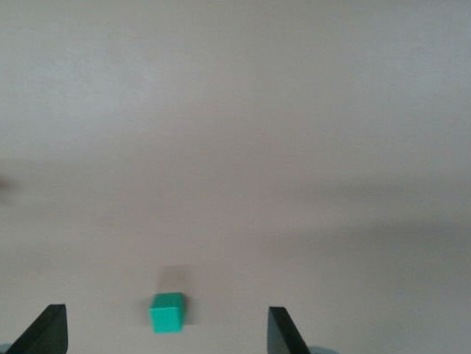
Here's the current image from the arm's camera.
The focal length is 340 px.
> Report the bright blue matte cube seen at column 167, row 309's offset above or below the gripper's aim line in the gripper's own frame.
down 0.187 meters
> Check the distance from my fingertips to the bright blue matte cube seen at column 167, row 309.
0.438 meters
